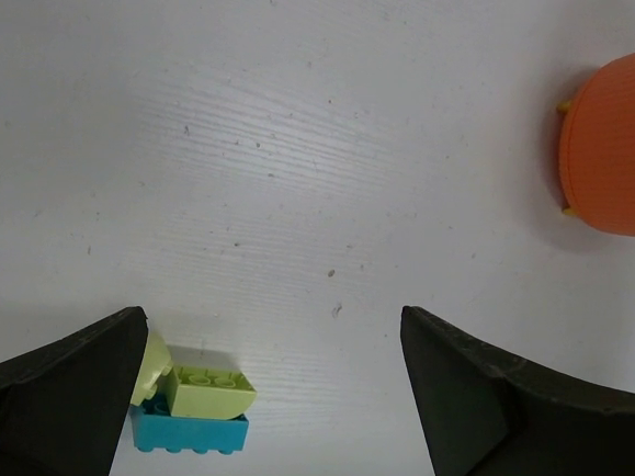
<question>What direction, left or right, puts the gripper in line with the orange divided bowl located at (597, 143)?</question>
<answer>Right</answer>
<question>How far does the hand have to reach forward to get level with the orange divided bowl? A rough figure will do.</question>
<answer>0.18m</answer>
